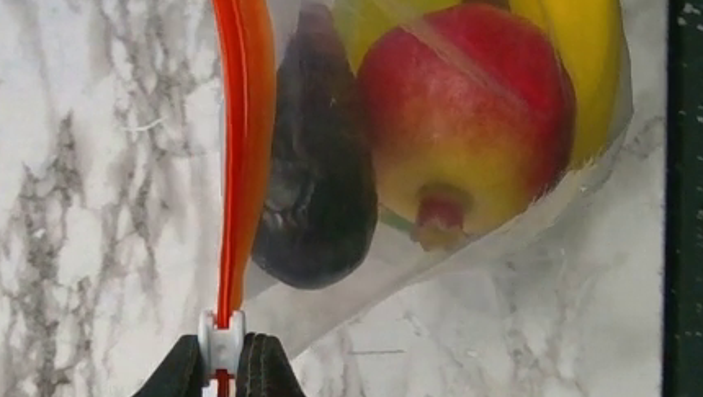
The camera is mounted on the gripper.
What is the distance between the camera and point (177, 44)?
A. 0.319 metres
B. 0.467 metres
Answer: B
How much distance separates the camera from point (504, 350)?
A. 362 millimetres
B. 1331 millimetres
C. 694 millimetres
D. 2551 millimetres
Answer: A
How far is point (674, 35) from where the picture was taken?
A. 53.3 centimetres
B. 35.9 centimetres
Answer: B
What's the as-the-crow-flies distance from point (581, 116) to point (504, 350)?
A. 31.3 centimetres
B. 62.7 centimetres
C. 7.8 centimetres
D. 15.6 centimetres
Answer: D
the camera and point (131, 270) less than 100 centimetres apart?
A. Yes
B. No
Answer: A
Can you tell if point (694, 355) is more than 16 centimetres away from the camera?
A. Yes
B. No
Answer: A
